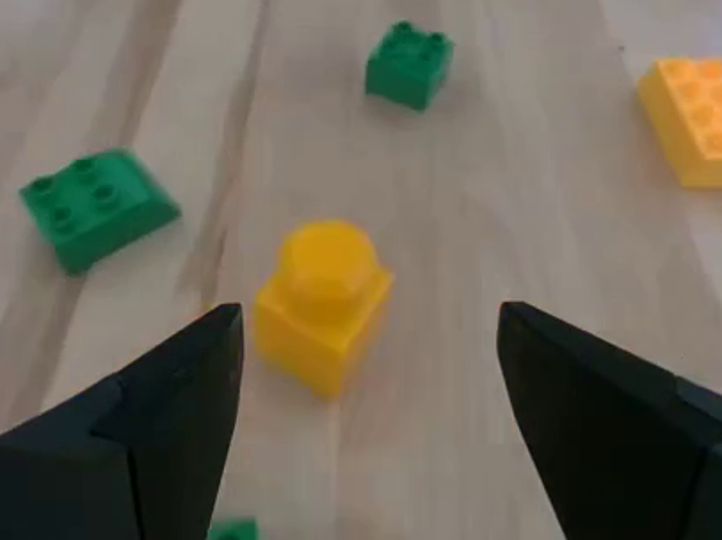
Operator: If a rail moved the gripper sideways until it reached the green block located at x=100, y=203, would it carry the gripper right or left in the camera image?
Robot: left
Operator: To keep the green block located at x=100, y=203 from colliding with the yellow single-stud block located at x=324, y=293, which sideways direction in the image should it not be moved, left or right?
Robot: right
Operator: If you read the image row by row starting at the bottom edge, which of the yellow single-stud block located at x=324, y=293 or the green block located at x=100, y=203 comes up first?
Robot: the yellow single-stud block
